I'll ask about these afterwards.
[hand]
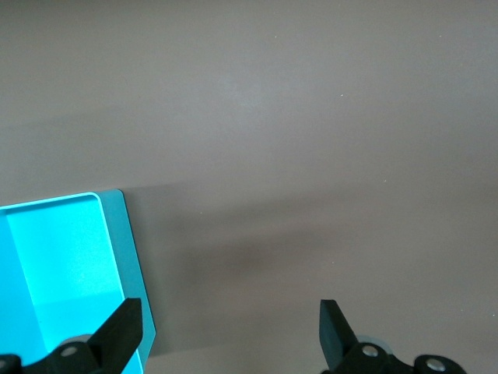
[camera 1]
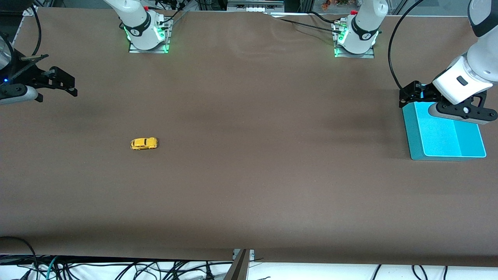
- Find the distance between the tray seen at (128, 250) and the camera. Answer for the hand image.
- About 20.9 in
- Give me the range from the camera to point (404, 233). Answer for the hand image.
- About 22.5 in
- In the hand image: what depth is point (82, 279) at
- About 22.7 in
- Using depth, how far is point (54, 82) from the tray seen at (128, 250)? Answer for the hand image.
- About 12.6 in
